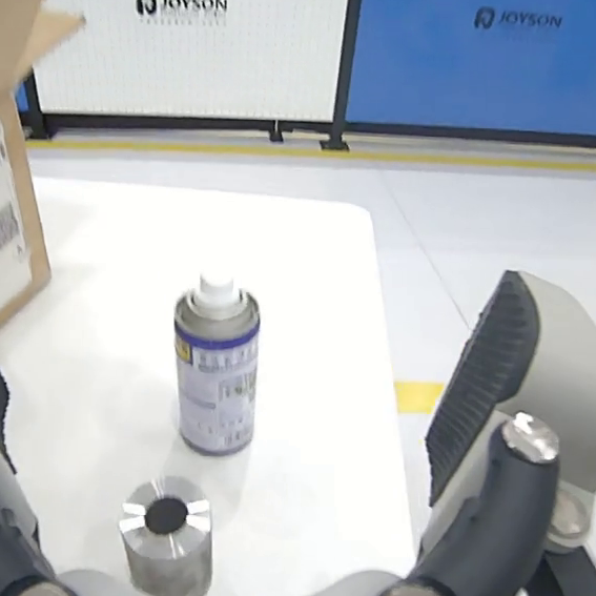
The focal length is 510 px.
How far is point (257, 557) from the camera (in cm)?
25.4
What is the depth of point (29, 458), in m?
0.301
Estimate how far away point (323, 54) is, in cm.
229.7
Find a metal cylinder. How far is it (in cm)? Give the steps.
Pixel: (167, 541)
Edge pixels: (123, 542), (212, 540)
Size in the image = √((212 - 123)² + (542 - 540)²) = 89 px
Physical size ≈ 3.4 cm
Distance = focal length × physical size / size in the image = 510 × 3.4 / 89 = 19.5 cm
